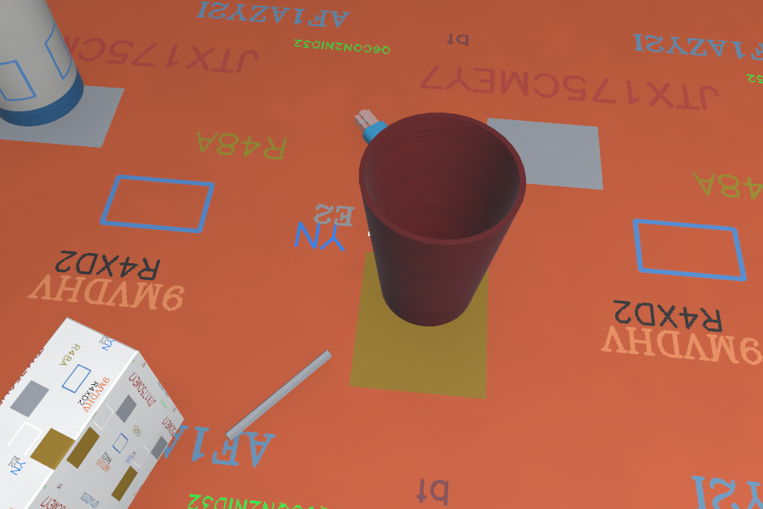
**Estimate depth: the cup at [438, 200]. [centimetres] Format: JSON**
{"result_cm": 40.7}

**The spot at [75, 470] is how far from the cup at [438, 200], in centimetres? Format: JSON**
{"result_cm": 22.9}

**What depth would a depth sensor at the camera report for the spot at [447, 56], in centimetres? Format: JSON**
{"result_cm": 53.4}

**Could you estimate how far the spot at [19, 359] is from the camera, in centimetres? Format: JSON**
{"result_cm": 40.2}

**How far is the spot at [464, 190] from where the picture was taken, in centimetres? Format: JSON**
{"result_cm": 39.4}

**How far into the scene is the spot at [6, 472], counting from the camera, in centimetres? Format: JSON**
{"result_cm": 28.0}

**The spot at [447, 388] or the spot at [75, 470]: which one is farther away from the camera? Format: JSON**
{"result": "spot at [447, 388]"}

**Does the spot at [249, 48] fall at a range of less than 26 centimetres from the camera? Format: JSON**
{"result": false}

